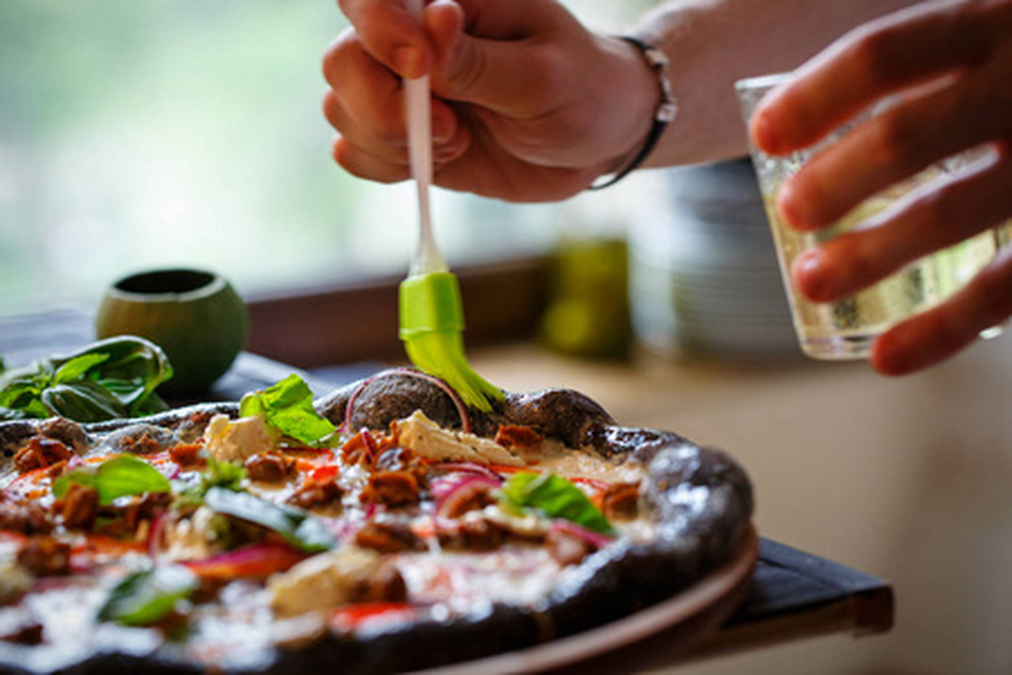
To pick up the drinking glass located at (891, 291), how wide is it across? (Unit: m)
~0.079 m.

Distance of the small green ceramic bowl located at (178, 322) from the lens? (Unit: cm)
~93.0 cm.

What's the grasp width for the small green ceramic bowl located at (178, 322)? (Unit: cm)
~7.1 cm.

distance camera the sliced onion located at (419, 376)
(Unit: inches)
~30.5 in.

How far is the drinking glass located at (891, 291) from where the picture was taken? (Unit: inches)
~25.0 in.

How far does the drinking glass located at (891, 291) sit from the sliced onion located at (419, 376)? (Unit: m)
~0.215 m.

